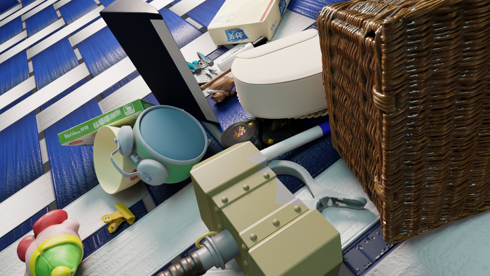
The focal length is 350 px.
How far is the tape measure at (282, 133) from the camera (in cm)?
57.2
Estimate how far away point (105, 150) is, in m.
0.593
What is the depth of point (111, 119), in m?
0.674
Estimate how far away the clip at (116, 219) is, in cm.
57.9
